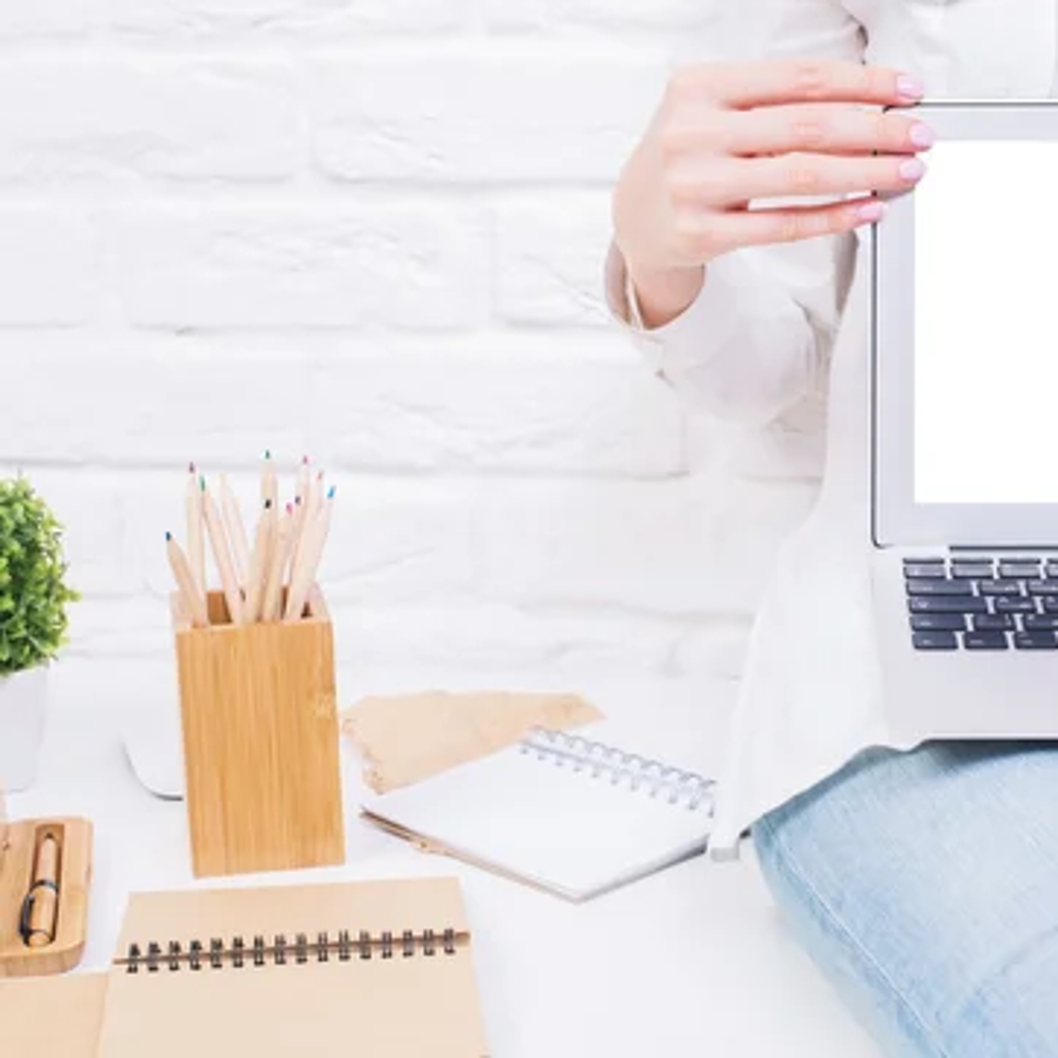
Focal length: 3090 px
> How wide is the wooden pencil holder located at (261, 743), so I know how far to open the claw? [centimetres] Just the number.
6.8
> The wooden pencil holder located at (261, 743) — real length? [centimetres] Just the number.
10.7
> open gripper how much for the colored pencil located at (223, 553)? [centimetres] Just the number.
0.8
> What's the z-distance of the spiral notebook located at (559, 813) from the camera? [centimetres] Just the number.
142.5
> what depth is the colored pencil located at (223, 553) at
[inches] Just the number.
53.4
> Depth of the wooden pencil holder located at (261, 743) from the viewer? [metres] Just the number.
1.347
